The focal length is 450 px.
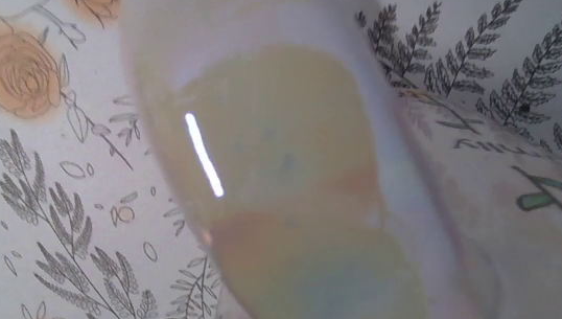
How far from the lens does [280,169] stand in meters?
0.113

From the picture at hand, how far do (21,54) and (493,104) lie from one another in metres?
0.144

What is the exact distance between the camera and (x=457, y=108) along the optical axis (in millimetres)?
135

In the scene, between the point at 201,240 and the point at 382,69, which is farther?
the point at 201,240

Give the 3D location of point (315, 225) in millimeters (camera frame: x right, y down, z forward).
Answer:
(8, 16, 107)

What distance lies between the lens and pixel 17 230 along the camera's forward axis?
0.507ft

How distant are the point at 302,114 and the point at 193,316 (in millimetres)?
95

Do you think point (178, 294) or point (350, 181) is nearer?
point (350, 181)

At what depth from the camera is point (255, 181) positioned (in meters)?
0.115

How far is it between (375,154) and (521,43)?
5.9 cm

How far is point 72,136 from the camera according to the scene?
0.143 m

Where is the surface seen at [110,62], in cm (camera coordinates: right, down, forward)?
(-5.3, -3.0, 13.5)

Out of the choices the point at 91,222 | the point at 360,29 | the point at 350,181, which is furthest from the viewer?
the point at 91,222

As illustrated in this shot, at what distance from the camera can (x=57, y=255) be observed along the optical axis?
0.158 metres

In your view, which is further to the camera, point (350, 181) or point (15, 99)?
point (15, 99)

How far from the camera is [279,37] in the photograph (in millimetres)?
117

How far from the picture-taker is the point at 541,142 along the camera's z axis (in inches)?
5.61

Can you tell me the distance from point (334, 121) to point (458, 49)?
0.047 m

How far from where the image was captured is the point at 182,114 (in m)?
0.124

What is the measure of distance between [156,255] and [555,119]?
135 mm

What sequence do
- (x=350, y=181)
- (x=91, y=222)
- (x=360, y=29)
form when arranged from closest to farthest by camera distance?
1. (x=350, y=181)
2. (x=360, y=29)
3. (x=91, y=222)

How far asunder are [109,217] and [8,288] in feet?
0.184

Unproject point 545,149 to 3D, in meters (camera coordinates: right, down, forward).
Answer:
(0.078, -0.003, 0.141)
